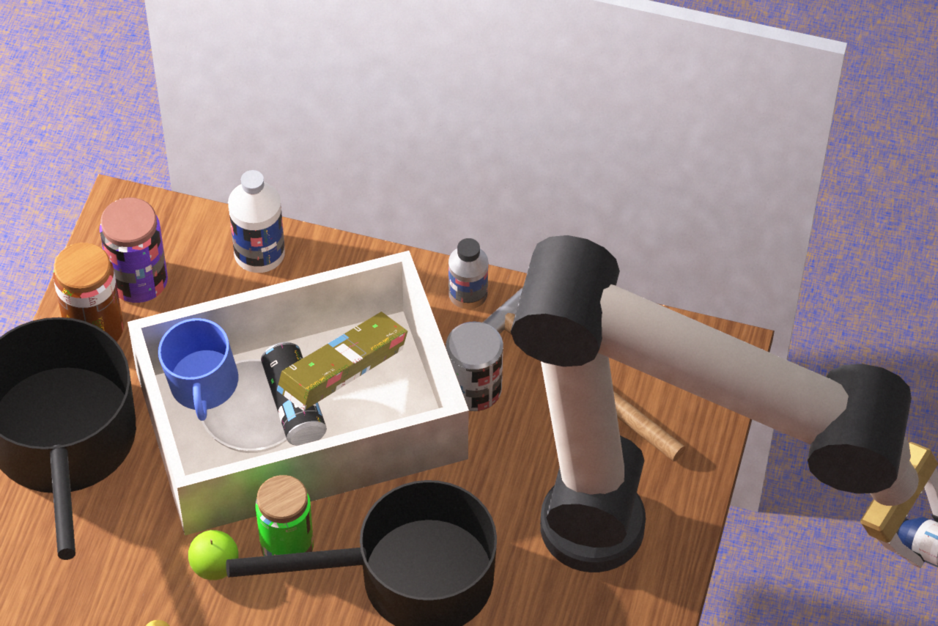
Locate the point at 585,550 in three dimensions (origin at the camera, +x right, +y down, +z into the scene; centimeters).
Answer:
(14.7, 29.9, 339.2)

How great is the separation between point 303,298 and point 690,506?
57.4 centimetres

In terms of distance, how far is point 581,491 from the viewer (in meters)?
3.31

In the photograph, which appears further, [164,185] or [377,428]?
[164,185]

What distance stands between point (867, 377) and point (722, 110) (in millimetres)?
722

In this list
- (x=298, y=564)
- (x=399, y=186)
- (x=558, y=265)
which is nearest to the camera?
(x=558, y=265)

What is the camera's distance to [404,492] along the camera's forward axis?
338.5 centimetres

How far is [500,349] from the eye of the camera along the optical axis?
11.399ft

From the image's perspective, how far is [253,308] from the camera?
138.52 inches

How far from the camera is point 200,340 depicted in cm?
351.0

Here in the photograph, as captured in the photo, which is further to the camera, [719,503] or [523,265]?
[523,265]

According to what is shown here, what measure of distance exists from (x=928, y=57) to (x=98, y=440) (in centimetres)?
221.3

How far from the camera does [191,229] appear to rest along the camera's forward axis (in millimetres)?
3713

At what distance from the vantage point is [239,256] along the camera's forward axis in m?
3.66

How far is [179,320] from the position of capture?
3.49m

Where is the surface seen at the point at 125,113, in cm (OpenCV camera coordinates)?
(-63.4, -36.9, 496.7)

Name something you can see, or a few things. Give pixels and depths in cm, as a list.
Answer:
- pot [63, 412]: 353.9 cm
- mug [198, 365]: 352.0 cm

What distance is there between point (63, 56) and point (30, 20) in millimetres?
112
